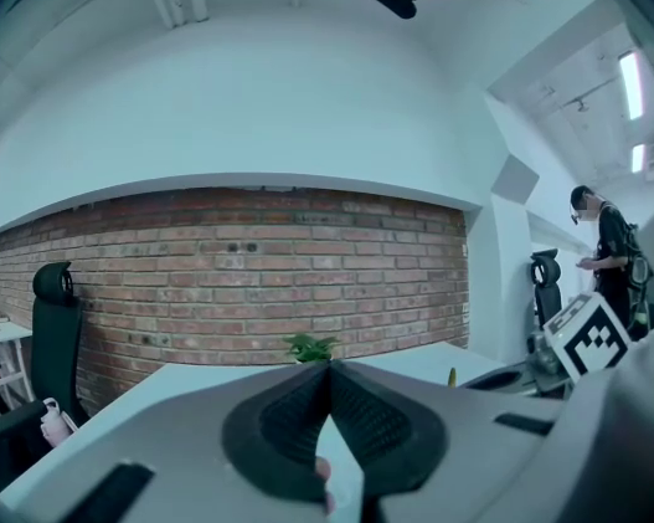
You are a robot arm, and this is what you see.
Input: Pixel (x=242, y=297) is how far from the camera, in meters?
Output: 0.632 m.
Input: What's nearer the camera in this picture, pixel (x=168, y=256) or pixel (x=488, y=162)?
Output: Pixel (x=168, y=256).
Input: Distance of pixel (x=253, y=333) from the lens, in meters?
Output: 0.624 m.
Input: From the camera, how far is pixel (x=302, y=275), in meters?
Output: 0.686 m.
